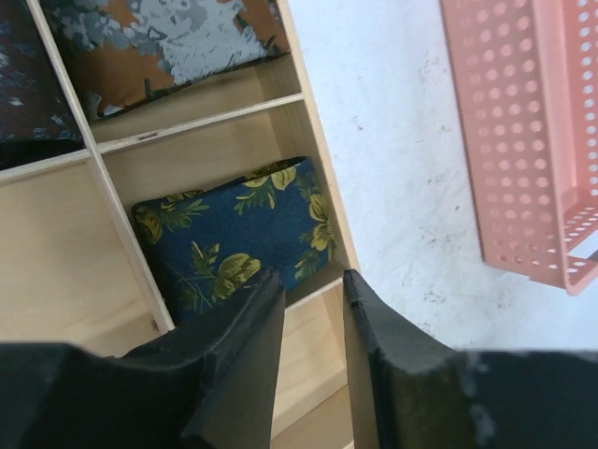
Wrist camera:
Q: How far off is the spot at pixel (359,103) from whoever took this picture (cm)? Number only.
A: 29.9
Q: From where the camera is, is the spot at pixel (64,95) the more distant one compared to the spot at pixel (337,242)? (yes/no)
A: no
Q: distance from camera to the spot at pixel (305,356) (cm)? Number only.
A: 29.2
